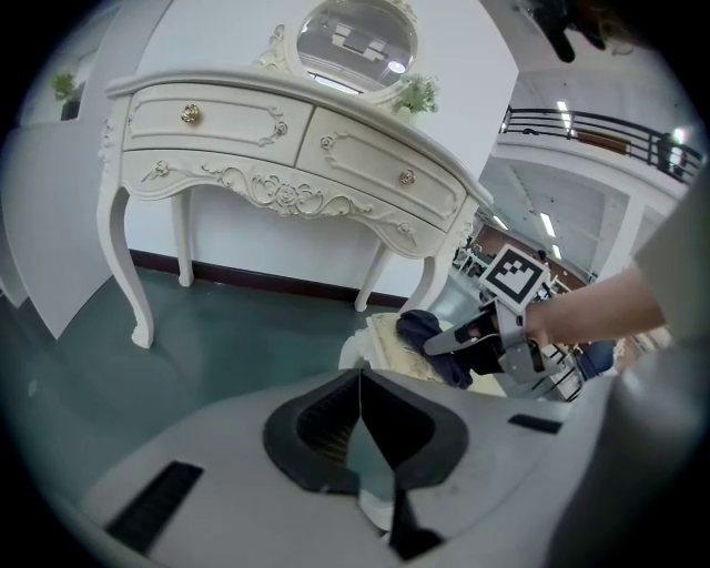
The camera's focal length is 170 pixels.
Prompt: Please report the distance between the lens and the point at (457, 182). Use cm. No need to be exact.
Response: approximately 32 cm

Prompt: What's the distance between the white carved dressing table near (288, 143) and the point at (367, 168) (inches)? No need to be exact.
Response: approximately 6 in

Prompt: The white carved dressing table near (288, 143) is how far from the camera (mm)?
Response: approximately 231 mm

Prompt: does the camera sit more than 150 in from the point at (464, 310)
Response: no

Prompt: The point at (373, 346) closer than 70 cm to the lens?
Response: yes

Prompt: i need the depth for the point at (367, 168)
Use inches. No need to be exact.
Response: approximately 11 in

